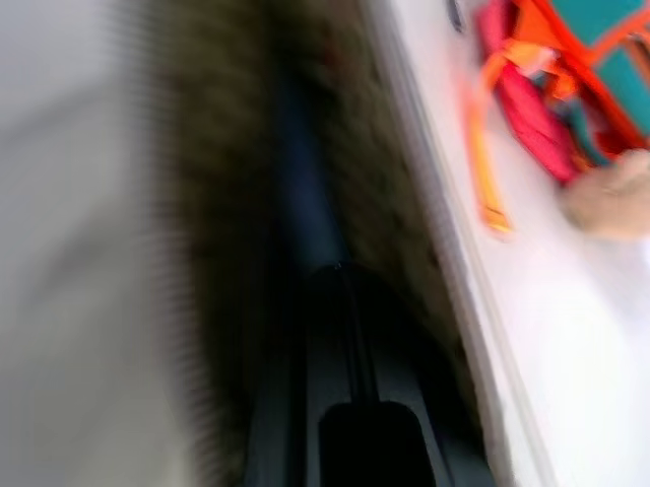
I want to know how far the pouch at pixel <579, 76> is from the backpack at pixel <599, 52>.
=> 27 millimeters
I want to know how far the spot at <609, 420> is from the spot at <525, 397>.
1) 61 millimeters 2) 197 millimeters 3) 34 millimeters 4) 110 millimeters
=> 4) 110 millimeters
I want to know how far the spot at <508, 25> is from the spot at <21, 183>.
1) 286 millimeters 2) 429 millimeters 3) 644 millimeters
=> 2) 429 millimeters
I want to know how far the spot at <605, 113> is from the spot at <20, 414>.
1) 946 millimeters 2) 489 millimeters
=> 2) 489 millimeters
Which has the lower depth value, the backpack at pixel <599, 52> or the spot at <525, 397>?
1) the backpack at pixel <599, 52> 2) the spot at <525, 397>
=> 2) the spot at <525, 397>
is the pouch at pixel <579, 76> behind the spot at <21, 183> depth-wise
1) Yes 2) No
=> 1) Yes
